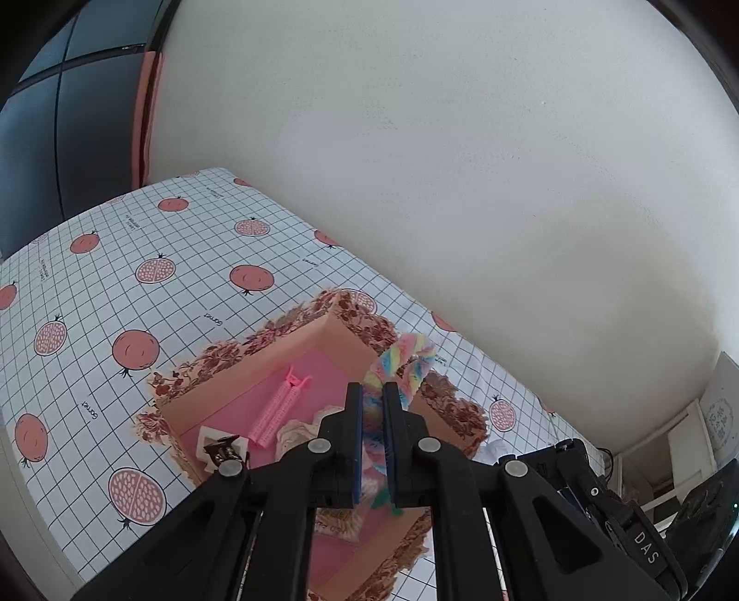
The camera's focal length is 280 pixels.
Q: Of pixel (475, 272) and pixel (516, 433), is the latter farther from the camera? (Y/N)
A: N
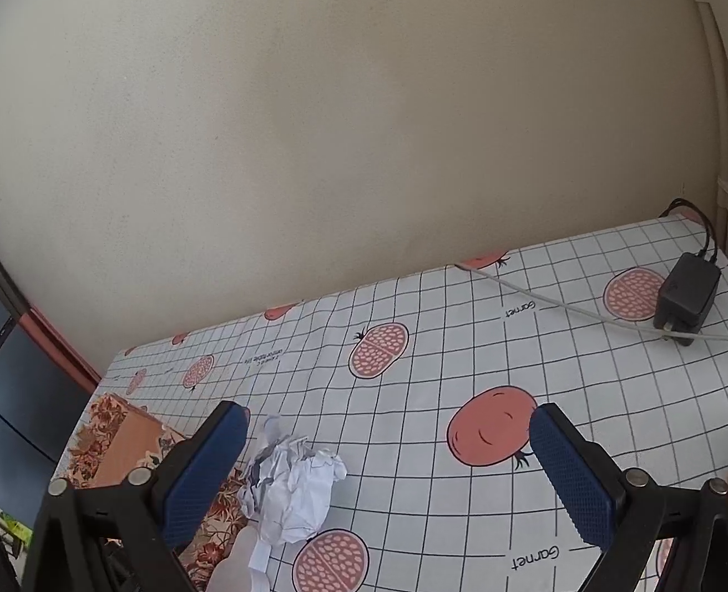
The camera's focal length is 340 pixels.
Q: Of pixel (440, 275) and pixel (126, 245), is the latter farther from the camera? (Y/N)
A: Y
